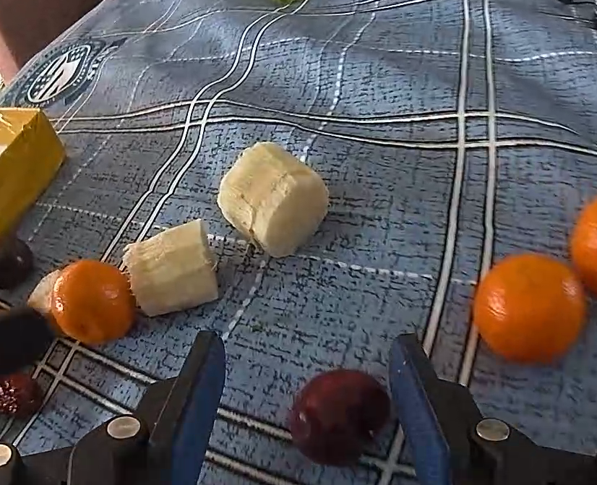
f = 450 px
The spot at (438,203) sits 17.3 cm from the camera.
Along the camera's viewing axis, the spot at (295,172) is 16.6 cm out.
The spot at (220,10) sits 35.7 cm from the camera.
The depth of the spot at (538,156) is 17.2 cm.
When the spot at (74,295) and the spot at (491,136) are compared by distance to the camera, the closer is the spot at (74,295).
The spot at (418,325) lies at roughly 14.7 cm from the camera.
